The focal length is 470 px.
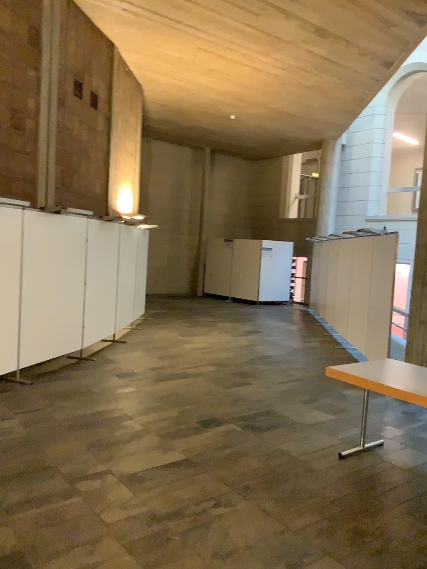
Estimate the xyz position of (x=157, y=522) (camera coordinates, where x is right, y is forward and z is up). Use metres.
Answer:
(-0.32, 2.77, -1.43)

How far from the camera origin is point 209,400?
194 inches

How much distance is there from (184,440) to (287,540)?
4.66 ft

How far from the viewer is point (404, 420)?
15.2ft

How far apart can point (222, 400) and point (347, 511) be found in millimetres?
2096

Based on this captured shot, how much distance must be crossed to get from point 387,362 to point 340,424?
2.57ft

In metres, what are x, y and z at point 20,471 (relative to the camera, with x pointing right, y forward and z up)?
(-1.34, 3.27, -1.34)

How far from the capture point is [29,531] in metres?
2.61

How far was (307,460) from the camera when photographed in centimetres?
369

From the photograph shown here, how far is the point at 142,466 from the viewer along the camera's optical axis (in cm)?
344

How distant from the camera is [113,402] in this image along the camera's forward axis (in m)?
4.72

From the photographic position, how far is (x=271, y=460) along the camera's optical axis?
365 centimetres

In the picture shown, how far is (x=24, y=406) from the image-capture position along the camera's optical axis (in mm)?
4441

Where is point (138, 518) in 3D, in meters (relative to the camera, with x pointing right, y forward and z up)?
(-0.44, 2.80, -1.42)

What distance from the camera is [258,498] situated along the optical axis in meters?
3.10
